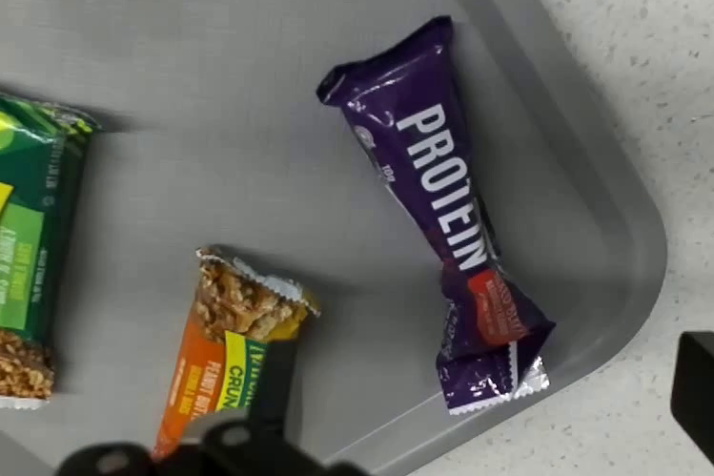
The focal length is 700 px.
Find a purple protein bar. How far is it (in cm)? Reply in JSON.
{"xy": [391, 89], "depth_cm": 22.7}
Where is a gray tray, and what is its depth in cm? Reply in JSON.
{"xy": [187, 46], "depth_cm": 23.5}
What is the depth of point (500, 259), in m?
0.284
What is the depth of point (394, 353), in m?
0.305
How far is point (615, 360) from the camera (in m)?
0.317
